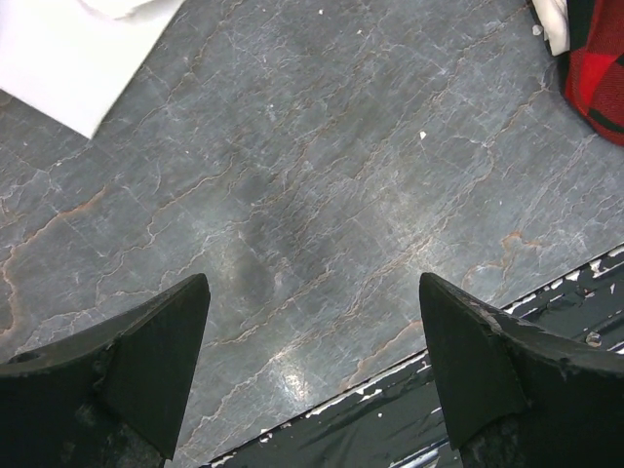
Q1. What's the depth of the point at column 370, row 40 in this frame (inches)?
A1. It's about 9.1 in away.

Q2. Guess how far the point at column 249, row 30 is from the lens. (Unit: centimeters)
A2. The depth is 22.6 cm.

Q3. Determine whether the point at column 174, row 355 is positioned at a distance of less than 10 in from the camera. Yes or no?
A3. yes

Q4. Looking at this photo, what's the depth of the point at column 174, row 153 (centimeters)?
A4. It's 22.9 cm away.

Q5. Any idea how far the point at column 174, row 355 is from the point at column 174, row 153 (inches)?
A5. Roughly 5.9 in in a straight line.

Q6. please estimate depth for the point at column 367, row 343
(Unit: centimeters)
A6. Roughly 24.4 cm from the viewpoint.

